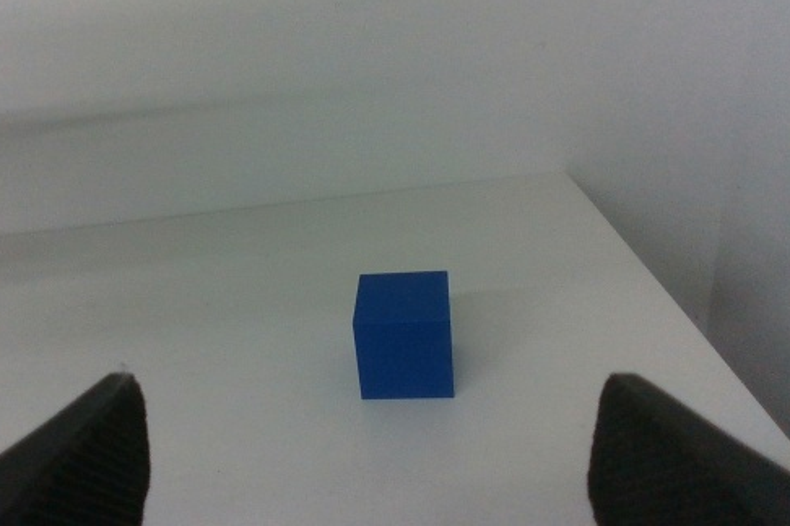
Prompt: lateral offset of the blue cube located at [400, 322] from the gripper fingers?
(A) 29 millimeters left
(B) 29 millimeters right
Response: (B)

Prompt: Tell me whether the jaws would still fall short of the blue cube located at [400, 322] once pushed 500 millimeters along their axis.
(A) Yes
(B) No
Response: (B)

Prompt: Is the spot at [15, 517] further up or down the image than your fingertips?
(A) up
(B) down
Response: (B)

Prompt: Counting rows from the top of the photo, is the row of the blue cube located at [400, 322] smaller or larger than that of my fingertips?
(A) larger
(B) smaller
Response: (B)

